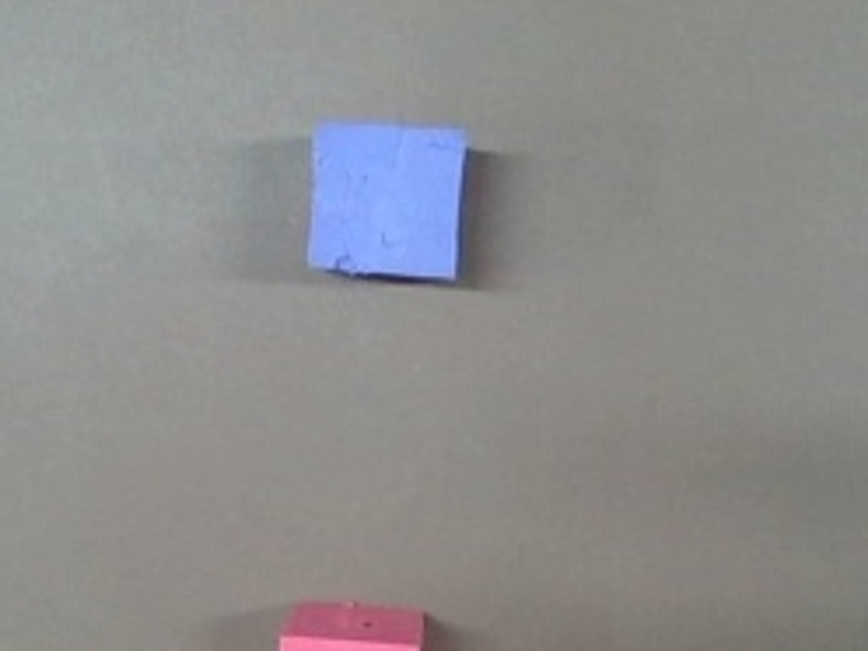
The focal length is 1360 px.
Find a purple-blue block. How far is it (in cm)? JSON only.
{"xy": [386, 183], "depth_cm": 54.8}
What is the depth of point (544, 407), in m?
0.62
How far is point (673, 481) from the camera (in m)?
0.62
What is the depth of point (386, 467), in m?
0.62
